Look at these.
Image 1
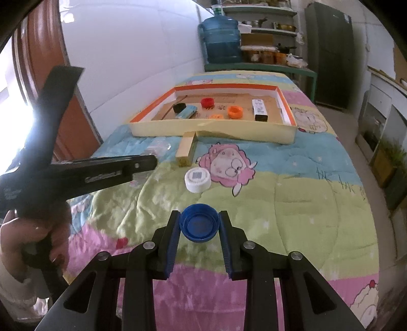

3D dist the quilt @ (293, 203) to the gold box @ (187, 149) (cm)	14.7
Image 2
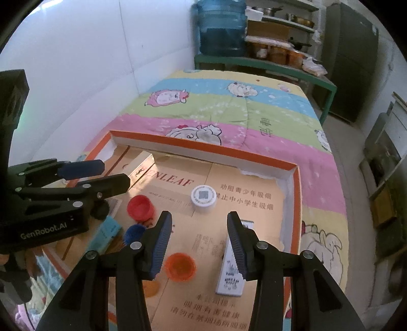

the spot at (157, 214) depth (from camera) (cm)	17.0
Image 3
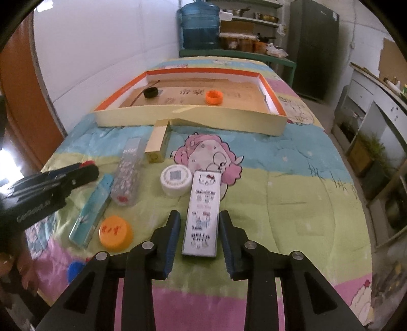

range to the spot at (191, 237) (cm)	10.7
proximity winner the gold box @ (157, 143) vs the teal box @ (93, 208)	teal box
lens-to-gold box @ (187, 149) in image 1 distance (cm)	20.8
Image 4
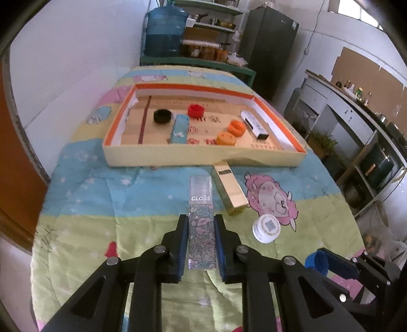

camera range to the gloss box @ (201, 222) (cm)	11.5
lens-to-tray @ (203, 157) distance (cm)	18.3
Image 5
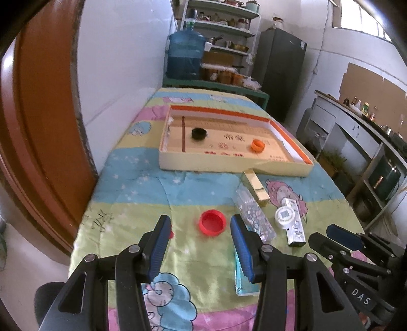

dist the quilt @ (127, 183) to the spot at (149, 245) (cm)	14.6
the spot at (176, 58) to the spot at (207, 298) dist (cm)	120.2
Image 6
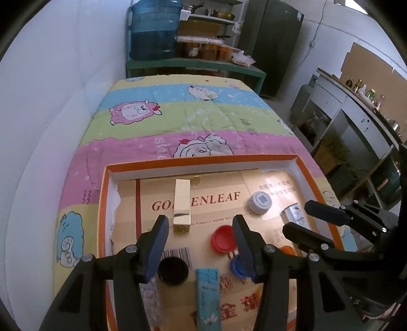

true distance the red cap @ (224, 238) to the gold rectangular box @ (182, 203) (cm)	5.8
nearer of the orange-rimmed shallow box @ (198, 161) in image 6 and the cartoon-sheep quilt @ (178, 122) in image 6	orange-rimmed shallow box
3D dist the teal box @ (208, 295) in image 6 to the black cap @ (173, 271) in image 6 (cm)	4.2
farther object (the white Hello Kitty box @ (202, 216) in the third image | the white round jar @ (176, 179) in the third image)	white round jar
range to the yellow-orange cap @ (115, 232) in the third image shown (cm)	10.7
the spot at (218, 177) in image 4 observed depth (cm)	16.9
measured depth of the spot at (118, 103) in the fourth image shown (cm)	27.5
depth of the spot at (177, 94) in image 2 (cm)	37.0
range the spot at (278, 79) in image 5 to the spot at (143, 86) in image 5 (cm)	205.7
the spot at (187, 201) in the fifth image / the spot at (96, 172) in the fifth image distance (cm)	15.3
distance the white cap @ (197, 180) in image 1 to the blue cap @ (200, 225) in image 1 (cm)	6.9
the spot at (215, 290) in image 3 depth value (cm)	9.0
